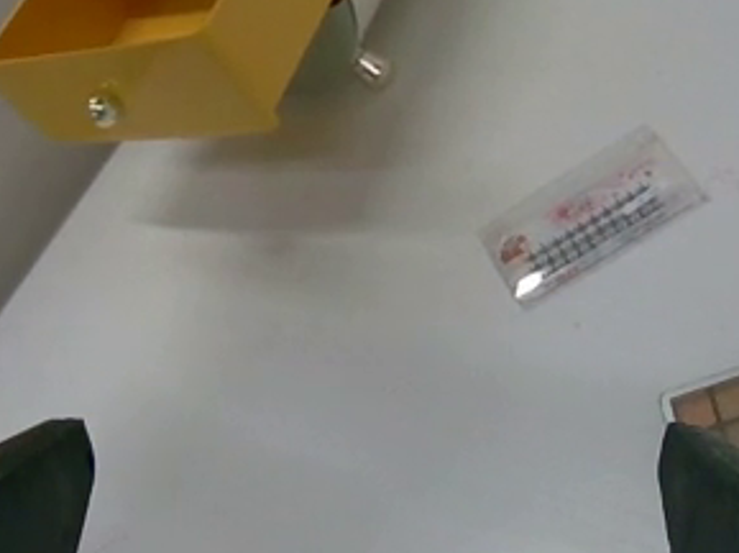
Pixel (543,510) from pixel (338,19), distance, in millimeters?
about 357 mm
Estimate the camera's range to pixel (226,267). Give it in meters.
about 0.715 m
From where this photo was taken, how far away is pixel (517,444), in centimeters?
about 51.1 cm
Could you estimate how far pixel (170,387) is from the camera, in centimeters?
about 67.2 cm
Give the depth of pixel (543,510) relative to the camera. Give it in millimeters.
about 481 mm
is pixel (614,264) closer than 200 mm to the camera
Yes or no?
no
